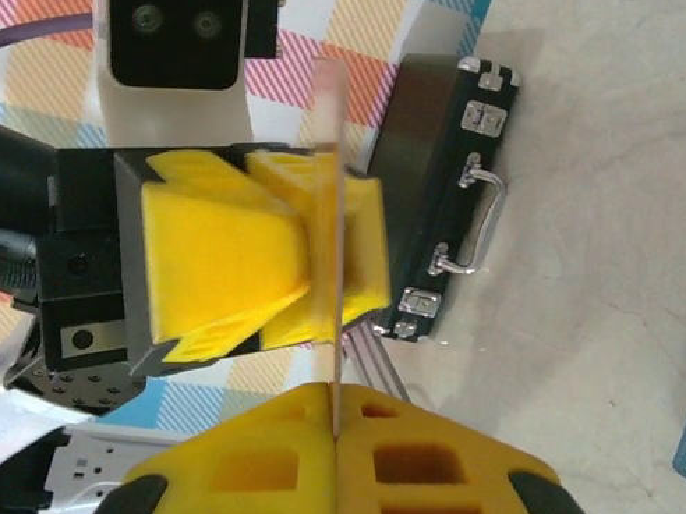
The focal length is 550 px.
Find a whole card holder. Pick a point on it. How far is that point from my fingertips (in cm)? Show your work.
Where the fingertips would meet: at (335, 415), depth: about 9.3 cm
Whole card holder: at (446, 117), depth: about 51.8 cm
Forward = object depth - fingertip depth = 51.8 - 9.3 = 42.5 cm
Right of the fingertips: about 11.2 cm
Down from the fingertips: about -12.2 cm
Total distance = sqrt(forward^2 + right^2 + down^2) = sqrt(42.5^2 + 11.2^2 + (-12.2)^2) = 45.6 cm
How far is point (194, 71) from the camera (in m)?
0.177
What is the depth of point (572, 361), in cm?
39.0
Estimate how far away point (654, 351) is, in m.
0.329
